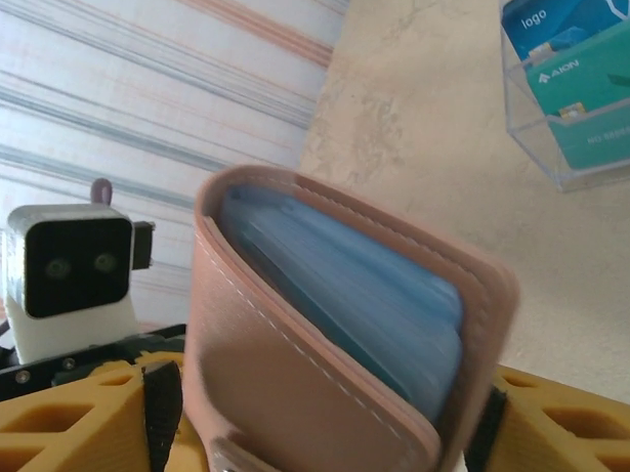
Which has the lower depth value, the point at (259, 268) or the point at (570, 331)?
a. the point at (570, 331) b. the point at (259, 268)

b

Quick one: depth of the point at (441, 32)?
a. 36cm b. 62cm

a

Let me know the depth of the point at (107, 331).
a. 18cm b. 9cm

a

